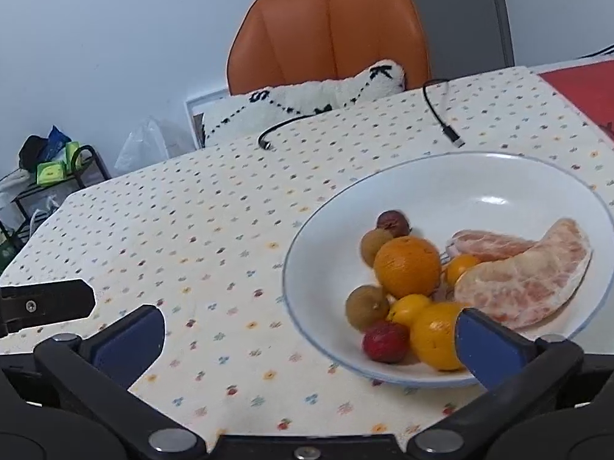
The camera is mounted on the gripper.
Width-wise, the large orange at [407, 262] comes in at 4.0 centimetres.
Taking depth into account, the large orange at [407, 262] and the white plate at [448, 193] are 10.1 centimetres apart.
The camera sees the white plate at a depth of 33.5 centimetres.
